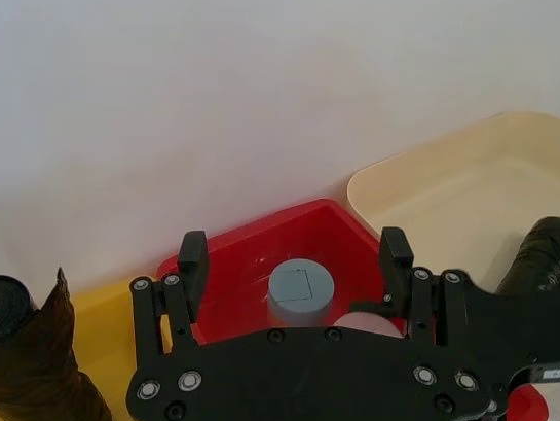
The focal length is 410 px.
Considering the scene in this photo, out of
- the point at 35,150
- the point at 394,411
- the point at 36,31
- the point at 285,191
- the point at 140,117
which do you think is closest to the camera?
the point at 394,411

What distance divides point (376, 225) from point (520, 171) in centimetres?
25.2

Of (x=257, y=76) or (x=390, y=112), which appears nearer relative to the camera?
(x=257, y=76)

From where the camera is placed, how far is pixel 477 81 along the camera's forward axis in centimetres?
46.1

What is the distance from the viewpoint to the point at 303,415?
0.299 ft

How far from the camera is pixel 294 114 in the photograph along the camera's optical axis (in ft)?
1.129

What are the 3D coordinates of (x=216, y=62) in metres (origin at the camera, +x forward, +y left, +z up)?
(0.280, 0.044, 0.103)

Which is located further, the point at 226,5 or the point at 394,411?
the point at 226,5

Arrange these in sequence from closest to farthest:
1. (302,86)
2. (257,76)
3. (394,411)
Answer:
(394,411), (257,76), (302,86)

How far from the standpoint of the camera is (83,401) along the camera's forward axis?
9.90 inches

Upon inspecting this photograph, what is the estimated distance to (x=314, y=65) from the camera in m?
0.327

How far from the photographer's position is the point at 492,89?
1.596 ft

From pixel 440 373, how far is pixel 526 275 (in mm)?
322

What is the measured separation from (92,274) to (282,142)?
19.1 centimetres

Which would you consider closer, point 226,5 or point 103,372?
point 226,5

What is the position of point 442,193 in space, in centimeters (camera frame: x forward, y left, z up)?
(51.8, -20.9, 2.3)

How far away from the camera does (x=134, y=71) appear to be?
254 mm

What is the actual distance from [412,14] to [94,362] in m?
0.407

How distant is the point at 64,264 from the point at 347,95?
10.77 inches

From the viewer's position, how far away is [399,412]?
0.091 meters

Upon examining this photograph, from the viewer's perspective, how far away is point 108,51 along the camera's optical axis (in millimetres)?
241

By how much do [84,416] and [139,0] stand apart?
256 mm

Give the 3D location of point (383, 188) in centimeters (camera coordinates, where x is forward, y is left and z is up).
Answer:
(46.2, -11.9, 2.5)
